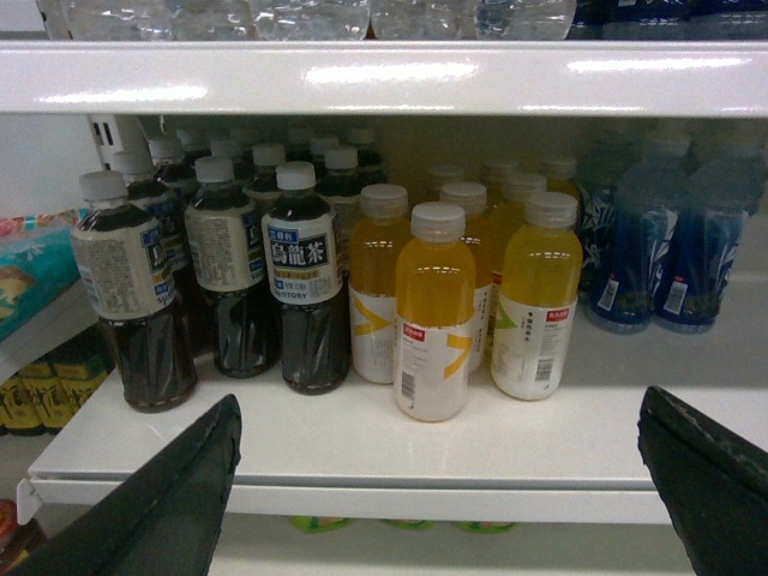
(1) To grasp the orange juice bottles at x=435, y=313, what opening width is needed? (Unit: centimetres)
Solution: 6.0 centimetres
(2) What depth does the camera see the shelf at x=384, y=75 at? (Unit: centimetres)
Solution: 22.2 centimetres
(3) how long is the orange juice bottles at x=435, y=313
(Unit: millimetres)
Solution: 187 millimetres
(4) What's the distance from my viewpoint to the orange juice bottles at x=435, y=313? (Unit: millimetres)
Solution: 366 millimetres
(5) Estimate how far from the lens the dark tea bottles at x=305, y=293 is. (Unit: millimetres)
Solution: 397 millimetres
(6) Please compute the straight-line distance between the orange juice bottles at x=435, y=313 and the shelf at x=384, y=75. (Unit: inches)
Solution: 7.4 inches
